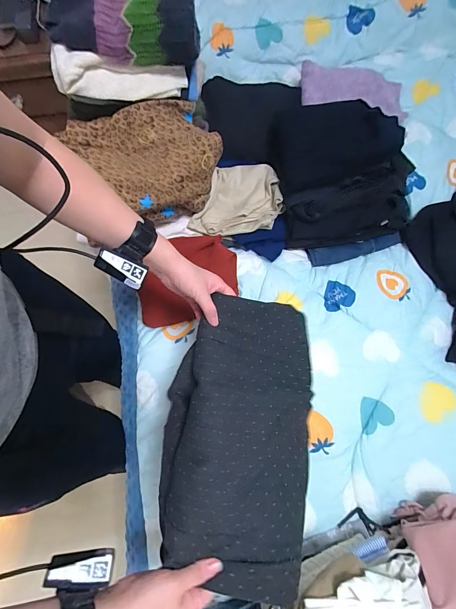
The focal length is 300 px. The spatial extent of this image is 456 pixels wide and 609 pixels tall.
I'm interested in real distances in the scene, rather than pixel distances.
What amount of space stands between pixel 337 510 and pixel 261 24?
1215mm

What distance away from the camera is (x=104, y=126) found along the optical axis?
2.127 ft

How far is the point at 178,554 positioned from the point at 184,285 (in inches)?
13.93

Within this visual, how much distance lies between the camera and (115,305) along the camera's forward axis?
776mm

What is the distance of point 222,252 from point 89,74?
1.451ft

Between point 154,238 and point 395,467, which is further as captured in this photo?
point 395,467

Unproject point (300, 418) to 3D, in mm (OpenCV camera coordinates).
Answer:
(112, 176, 471)

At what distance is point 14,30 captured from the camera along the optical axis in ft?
3.377

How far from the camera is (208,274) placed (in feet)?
1.583

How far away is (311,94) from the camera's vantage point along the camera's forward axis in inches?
31.00

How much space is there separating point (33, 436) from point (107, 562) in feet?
0.848

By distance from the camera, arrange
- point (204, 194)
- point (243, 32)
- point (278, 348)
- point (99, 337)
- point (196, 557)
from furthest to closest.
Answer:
point (243, 32) > point (204, 194) > point (99, 337) > point (278, 348) > point (196, 557)

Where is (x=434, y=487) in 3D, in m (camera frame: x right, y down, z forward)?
(0.429, 0.379, 0.632)

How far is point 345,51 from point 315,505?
115.8 cm

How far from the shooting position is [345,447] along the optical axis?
0.663 metres

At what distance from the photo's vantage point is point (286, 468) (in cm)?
44.1

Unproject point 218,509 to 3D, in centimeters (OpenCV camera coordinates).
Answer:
(-1.3, 26.5, 39.3)

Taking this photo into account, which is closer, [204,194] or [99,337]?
[99,337]

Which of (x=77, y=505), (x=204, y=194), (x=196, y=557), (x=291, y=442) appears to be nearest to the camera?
(x=196, y=557)

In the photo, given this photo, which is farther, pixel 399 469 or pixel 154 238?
pixel 399 469

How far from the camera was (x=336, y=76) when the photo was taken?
2.703ft

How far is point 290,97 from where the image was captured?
813 mm

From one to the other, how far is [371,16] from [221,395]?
1.056 metres
